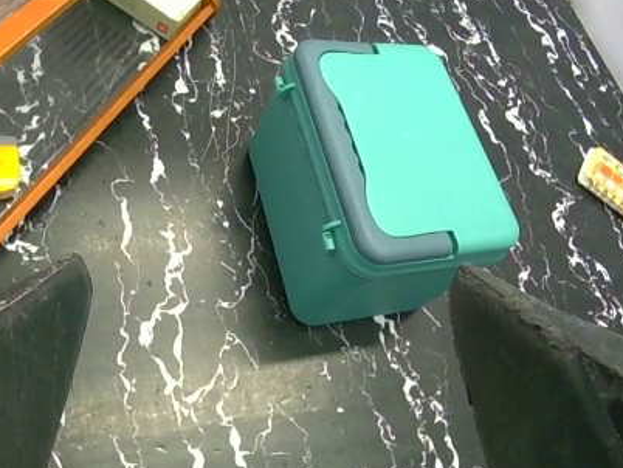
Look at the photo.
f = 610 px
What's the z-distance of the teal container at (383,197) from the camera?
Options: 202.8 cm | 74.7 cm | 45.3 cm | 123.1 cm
45.3 cm
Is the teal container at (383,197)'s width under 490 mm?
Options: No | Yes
Yes
